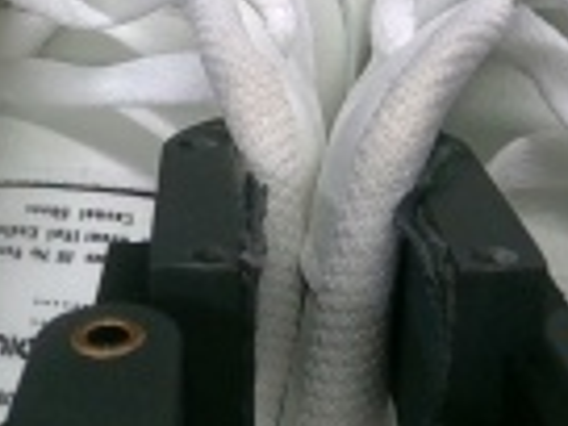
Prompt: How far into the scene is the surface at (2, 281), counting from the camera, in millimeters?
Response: roughly 138 millimeters

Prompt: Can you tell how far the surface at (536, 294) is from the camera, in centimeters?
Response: roughly 7.8 centimeters

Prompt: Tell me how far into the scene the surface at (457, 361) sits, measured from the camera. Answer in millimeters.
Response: roughly 79 millimeters

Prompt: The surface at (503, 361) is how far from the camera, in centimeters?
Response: roughly 7.9 centimeters

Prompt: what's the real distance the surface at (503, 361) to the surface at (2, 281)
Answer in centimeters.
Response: roughly 8.5 centimeters

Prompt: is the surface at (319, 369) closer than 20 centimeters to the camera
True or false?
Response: true

